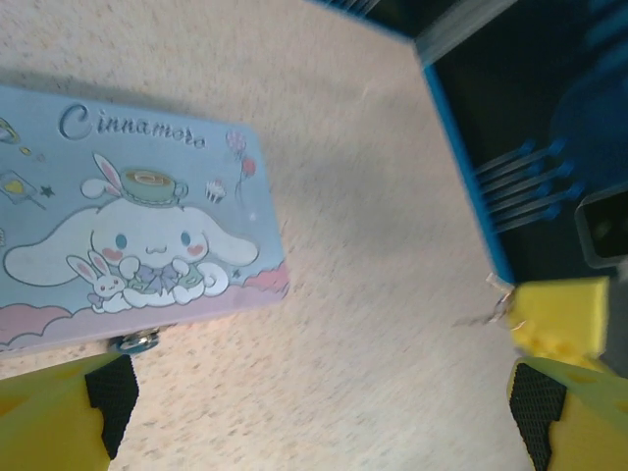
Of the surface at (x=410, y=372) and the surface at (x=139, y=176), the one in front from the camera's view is the surface at (x=139, y=176).
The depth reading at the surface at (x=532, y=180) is 62 cm.
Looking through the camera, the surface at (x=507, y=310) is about 19 cm away.
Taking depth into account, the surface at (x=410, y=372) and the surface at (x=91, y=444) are 38 cm apart.
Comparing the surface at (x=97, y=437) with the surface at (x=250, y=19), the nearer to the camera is the surface at (x=97, y=437).
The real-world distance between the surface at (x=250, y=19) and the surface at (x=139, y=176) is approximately 31 cm.
